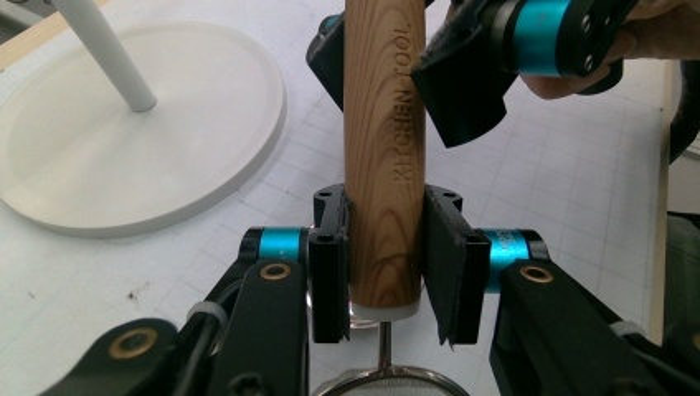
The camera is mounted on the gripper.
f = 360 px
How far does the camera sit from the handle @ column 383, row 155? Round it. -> Estimated at 3 inches.
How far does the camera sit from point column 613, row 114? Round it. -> Estimated at 11 inches.
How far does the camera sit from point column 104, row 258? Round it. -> Estimated at 8 inches.
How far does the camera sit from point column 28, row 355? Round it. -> Estimated at 7 inches.
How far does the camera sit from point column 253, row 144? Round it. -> Estimated at 10 inches.
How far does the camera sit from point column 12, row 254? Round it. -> Estimated at 8 inches.
